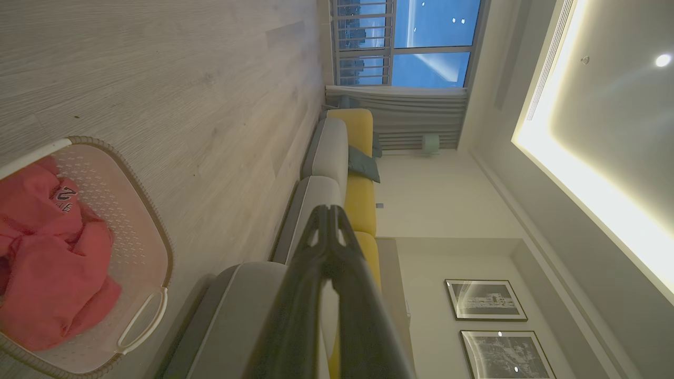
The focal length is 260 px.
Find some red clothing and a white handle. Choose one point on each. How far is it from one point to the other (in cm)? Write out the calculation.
Red clothing: pixel (61, 292), depth ~ 30.8 cm
White handle: pixel (122, 349), depth ~ 36.9 cm
Gap in the image plane ~ 11.4 cm
Depth gap = 36.9 - 30.8 = 6.1 cm
Distance = sqrt(gap in the image plane**2 + depth gap**2) = sqrt(11.4**2 + 6.1**2) = 12.9 cm
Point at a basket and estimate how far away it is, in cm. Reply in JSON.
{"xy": [85, 357], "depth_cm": 34.2}
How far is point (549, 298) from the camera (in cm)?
235.5
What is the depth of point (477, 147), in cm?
415.2
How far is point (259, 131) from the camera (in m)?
1.330
